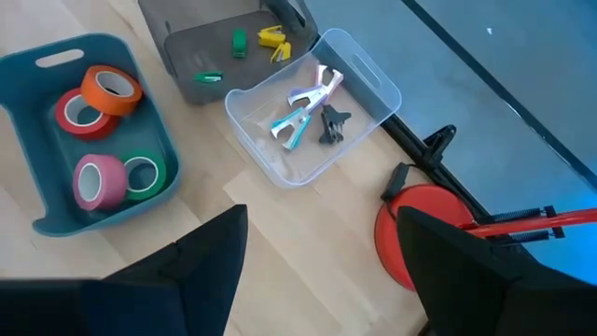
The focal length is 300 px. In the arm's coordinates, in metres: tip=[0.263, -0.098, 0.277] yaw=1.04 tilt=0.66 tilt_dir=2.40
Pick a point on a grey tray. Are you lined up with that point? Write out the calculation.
Grey tray: at (187, 56)
Going straight down, the gripper lands at: (267, 245)
Offset right in the picture ≈ -0.125 m
Offset up in the picture ≈ 0.263 m
Picture right, in the arm's axes = (cos(yaw), sin(yaw)) = (cos(1.04), sin(1.04)) = (0.506, 0.862)
Picture up, in the arm's axes = (-sin(yaw), cos(yaw)) = (-0.862, 0.506)
Move = offset right · picture right + offset up · picture up = -0.125 · (0.506, 0.862) + 0.263 · (-0.862, 0.506) = (-0.290, 0.025) m
Target = tip + move = (0.263, -0.098) + (-0.290, 0.025) = (-0.027, -0.073) m
Distance to move = √((-0.290)² + 0.025²) = 0.291 m
Lined up (within 0.02 m)? 0.291 ≥ 0.02, so no
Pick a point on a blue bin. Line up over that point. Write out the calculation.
Blue bin: at (37, 79)
Going straight down, the gripper lands at: (267, 245)
Offset right in the picture ≈ -0.271 m
Offset up in the picture ≈ 0.177 m
Picture right, in the arm's axes = (cos(yaw), sin(yaw)) = (cos(1.04), sin(1.04)) = (0.506, 0.862)
Picture up, in the arm's axes = (-sin(yaw), cos(yaw)) = (-0.862, 0.506)
Move = offset right · picture right + offset up · picture up = -0.271 · (0.506, 0.862) + 0.177 · (-0.862, 0.506) = (-0.290, -0.144) m
Target = tip + move = (0.263, -0.098) + (-0.290, -0.144) = (-0.027, -0.242) m
Distance to move = √((-0.290)² + (-0.144)²) = 0.324 m
Lined up to begin with (within 0.02 m)? 0.324 ≥ 0.02, so no
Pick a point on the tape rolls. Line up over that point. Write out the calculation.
Tape rolls: at (113, 89)
Going straight down, the gripper lands at: (267, 245)
Offset right in the picture ≈ -0.199 m
Offset up in the picture ≈ 0.183 m
Picture right, in the arm's axes = (cos(yaw), sin(yaw)) = (cos(1.04), sin(1.04)) = (0.506, 0.862)
Picture up, in the arm's axes = (-sin(yaw), cos(yaw)) = (-0.862, 0.506)
Move = offset right · picture right + offset up · picture up = -0.199 · (0.506, 0.862) + 0.183 · (-0.862, 0.506) = (-0.258, -0.079) m
Target = tip + move = (0.263, -0.098) + (-0.258, -0.079) = (0.005, -0.177) m
Distance to move = √((-0.258)² + (-0.079)²) = 0.270 m
Lined up to begin with (within 0.02 m)? 0.270 ≥ 0.02, so no
